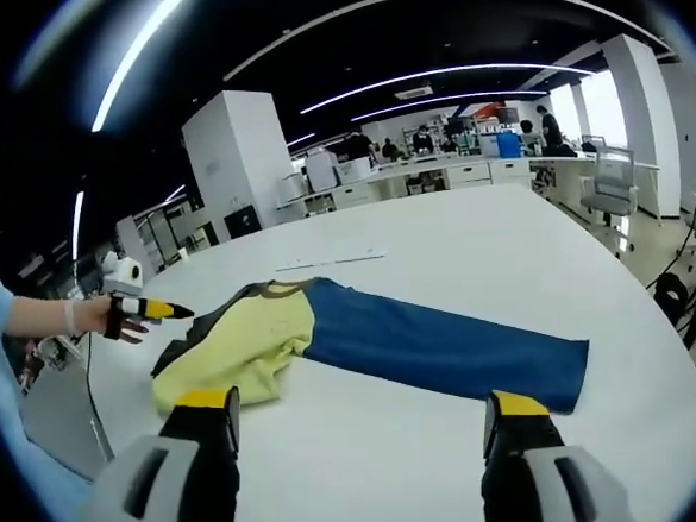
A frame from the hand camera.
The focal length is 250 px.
**Question:** Let me know the depth of the spot at pixel x=427, y=281.
**Answer:** That's 370 mm.

**Question:** Is the tabletop at x=465, y=244 or the spot at pixel x=420, y=207 the nearer one?
**Answer:** The tabletop at x=465, y=244 is nearer the lens.

**Question:** The spot at pixel x=294, y=358 or the spot at pixel x=535, y=396, farther from camera?
**Answer:** The spot at pixel x=294, y=358 is farther.

**Question:** Between the spot at pixel x=392, y=120 and the spot at pixel x=359, y=190, what's closest to the camera?
**Answer:** That's the spot at pixel x=359, y=190.

**Question:** the spot at pixel x=207, y=190 further than 5000 mm from cam
(Y/N)
**Answer:** N

